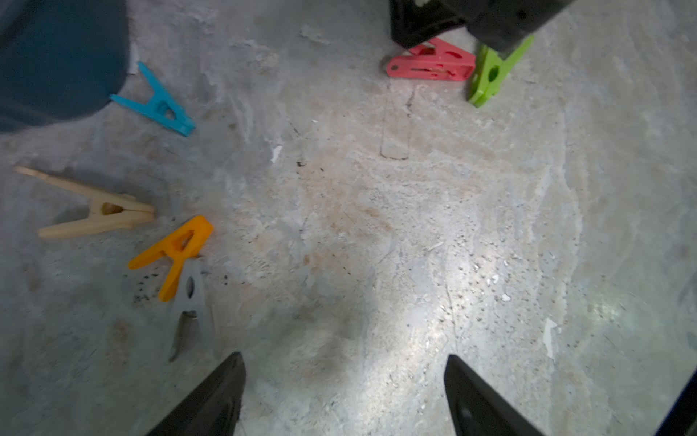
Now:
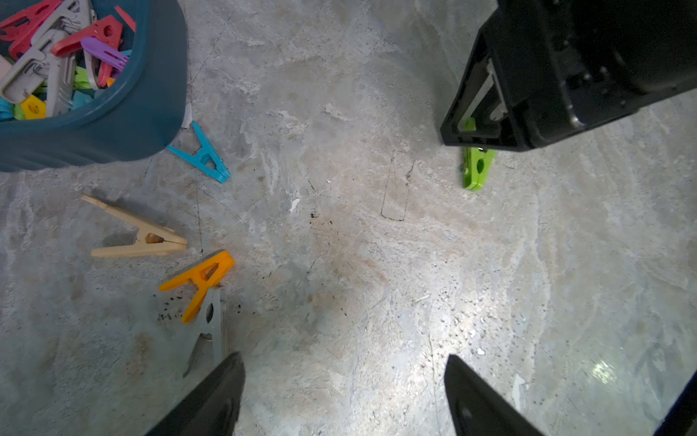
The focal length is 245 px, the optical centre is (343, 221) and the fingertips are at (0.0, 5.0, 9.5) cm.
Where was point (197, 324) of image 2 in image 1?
[177, 302]
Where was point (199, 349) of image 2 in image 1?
[185, 329]
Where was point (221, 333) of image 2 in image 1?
[207, 309]
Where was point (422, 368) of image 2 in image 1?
[441, 323]
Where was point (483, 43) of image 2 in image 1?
out of view
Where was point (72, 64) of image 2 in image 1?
out of view
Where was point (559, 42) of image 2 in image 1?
out of view
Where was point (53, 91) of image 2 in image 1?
out of view
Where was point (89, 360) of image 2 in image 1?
[62, 355]
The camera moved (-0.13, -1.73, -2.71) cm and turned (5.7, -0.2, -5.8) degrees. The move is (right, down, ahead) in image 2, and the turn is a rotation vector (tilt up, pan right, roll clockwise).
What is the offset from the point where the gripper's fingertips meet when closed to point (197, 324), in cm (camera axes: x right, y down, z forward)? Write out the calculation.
Match in image 1: (177, 302)
Lens distortion: small
Without the rotation = (177, 302) rotated by (-5.7, 0.2, 5.8) degrees = (164, 312)
Shift in x = 164 - 197 = -33 px
Pixels from centre = 164 - 343 = -179 px
Depth = (focal length * move right - pixels from centre * move ahead) / shift = (245 * (-0.13) - (-179) * (-2.71)) / (-33) = (-31.85 - 485.09) / (-33) = -516.94 / (-33) = 15.7 cm
Right of the camera ~ -9.4 cm
Down from the camera ~ 6.2 cm
From the fingertips = (right, down, depth) - fingertips = (-9.4, 6.2, 15.7) - (0.0, 5.0, 9.5) = (-9.4, 1.2, 6.2) cm
Is that point where the fingertips would close? no
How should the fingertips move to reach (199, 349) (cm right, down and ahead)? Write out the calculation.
Match in image 1: (185, 329)
Lens distortion: small
Without the rotation = (185, 329) rotated by (-5.7, 0.2, 5.8) degrees = (167, 342)
Shift in x = 167 - 199 = -32 px
Pixels from centre = 167 - 343 = -176 px
Depth = (focal length * move right - pixels from centre * move ahead) / shift = (245 * (-0.13) - (-176) * (-2.71)) / (-32) = (-31.85 - 476.96) / (-32) = -508.81 / (-32) = 15.9 cm
Right of the camera ~ -9.4 cm
Down from the camera ~ 7.8 cm
From the fingertips = (right, down, depth) - fingertips = (-9.4, 7.8, 15.9) - (0.0, 5.0, 9.5) = (-9.4, 2.8, 6.4) cm
Is that point where the fingertips would close? no
